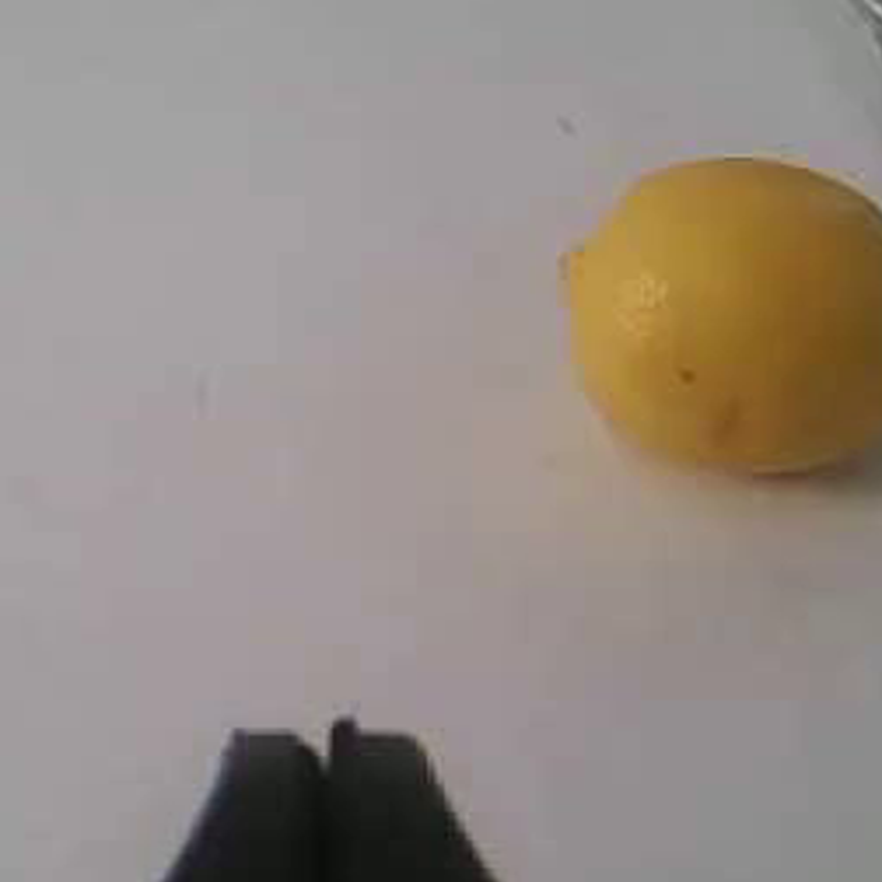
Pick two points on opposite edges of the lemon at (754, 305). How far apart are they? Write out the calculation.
Physical size ≈ 5.4 cm
Edges: (754, 159), (754, 474)
Size in the image = 474 − 159 = 315 px
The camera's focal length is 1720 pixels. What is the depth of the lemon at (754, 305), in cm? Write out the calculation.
Distance from the camera = focal length × physical size ÷ size in the image = 1720 × 5.4 ÷ 315 = 29.5 cm
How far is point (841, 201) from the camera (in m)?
0.291
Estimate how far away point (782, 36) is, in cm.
42.8
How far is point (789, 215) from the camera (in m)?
0.285
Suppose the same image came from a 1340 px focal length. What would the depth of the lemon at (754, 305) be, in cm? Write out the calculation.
Distance from the camera = focal length × physical size ÷ size in the image = 1340 × 5.4 ÷ 315 = 23.0 cm
